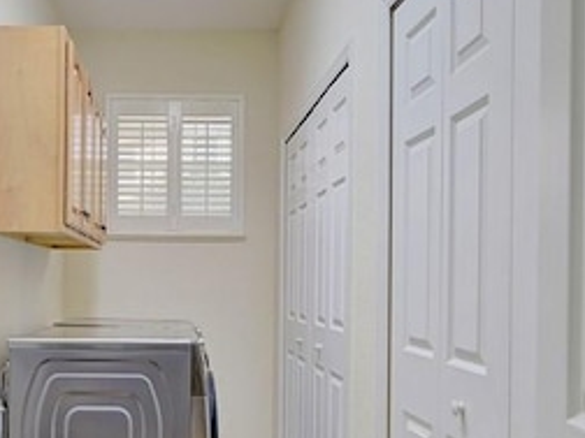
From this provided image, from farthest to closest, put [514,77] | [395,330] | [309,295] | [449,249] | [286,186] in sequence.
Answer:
[286,186], [309,295], [395,330], [449,249], [514,77]

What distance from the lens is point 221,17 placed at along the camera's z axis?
459 centimetres

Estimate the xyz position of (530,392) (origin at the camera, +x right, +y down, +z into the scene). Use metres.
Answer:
(0.44, 0.34, 1.38)

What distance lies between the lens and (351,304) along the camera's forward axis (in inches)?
106

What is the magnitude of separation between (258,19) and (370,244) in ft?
8.78

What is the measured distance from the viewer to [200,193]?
15.5 ft

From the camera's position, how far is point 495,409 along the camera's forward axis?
1.52 meters

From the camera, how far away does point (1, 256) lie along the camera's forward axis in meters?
2.80

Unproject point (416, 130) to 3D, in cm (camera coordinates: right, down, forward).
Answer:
(33, -24, 209)

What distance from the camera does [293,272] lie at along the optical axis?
4126 mm

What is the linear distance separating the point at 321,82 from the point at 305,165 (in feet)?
1.98

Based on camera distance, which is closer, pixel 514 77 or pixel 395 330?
pixel 514 77

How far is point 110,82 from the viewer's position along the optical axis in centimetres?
466

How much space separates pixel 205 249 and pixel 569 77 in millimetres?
3804

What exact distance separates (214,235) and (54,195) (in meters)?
2.20

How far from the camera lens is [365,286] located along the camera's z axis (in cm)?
250

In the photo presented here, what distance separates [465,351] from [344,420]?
1191 millimetres

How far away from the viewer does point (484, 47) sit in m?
1.67

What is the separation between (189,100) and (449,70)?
3.14 m

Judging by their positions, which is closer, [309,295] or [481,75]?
[481,75]

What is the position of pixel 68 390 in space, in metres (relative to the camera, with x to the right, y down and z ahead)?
(-0.84, 0.64, 2.39)

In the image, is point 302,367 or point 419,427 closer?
point 419,427

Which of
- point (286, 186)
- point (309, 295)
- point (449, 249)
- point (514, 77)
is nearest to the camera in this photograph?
point (514, 77)
